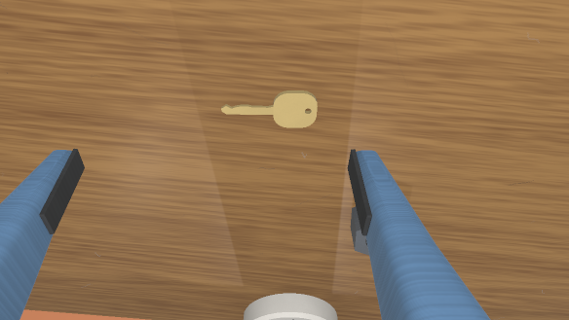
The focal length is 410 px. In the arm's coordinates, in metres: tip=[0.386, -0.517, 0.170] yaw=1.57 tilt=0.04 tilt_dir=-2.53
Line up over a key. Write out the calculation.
Key: pixel (283, 109)
Where the gripper would land: (238, 16)
Gap right in the image ≈ 0.024 m
Gap up in the image ≈ -0.057 m
Image right, in the arm's axes = (cos(yaw), sin(yaw)) = (cos(1.57), sin(1.57)) = (0.001, 1.000)
Image up, in the arm's axes = (-sin(yaw), cos(yaw)) = (-1.000, 0.001)
Move = gap right · image right + gap up · image up = 0.024 · (0.001, 1.000) + (-0.057) · (-1.000, 0.001) = (0.057, 0.024) m
Goal = tip + move = (0.386, -0.517) + (0.057, 0.024) = (0.443, -0.493) m
Length of the move = √(0.057² + 0.024²) = 0.062 m
Lined up already (within 0.02 m)? 0.062 ≥ 0.02, so no
